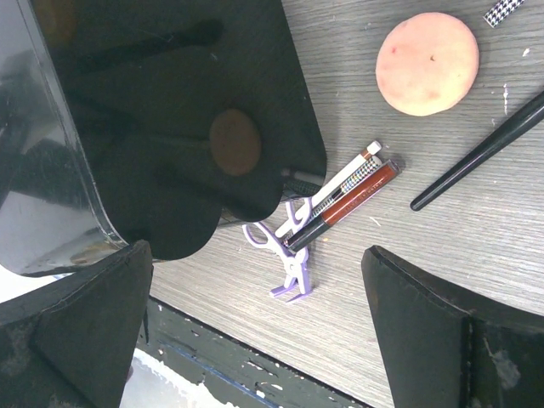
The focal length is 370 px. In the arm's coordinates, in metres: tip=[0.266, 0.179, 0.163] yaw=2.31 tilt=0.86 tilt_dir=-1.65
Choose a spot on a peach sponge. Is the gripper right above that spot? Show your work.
Peach sponge: pixel (428, 63)
Where the gripper would land: (384, 189)
Error right in the image: about 0.022 m
Error up in the image: about 0.082 m
Image right, in the arm's axes = (cos(yaw), sin(yaw)) = (cos(2.31), sin(2.31)) = (-0.674, 0.739)
Image up, in the arm's axes = (-sin(yaw), cos(yaw)) = (-0.739, -0.674)
Move = error right * image right + error up * image up = 0.022 * (-0.674, 0.739) + 0.082 * (-0.739, -0.674) = (-0.075, -0.039) m
Goal = tip + move = (0.266, 0.179) + (-0.075, -0.039) = (0.191, 0.140) m
Length of the move = sqrt((-0.075)^2 + (-0.039)^2) = 0.085 m
Lined up (within 0.02 m)? 0.085 >= 0.02, so no
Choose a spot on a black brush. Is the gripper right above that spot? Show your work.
Black brush: pixel (528, 110)
Where the gripper would land: (384, 189)
Error right in the image: about 0.075 m
Error up in the image: about 0.055 m
Image right, in the arm's axes = (cos(yaw), sin(yaw)) = (cos(2.31), sin(2.31)) = (-0.674, 0.739)
Image up, in the arm's axes = (-sin(yaw), cos(yaw)) = (-0.739, -0.674)
Move = error right * image right + error up * image up = 0.075 * (-0.674, 0.739) + 0.055 * (-0.739, -0.674) = (-0.091, 0.018) m
Goal = tip + move = (0.266, 0.179) + (-0.091, 0.018) = (0.175, 0.197) m
Length of the move = sqrt((-0.091)^2 + 0.018^2) = 0.093 m
Lined up (within 0.02 m)? 0.093 >= 0.02, so no
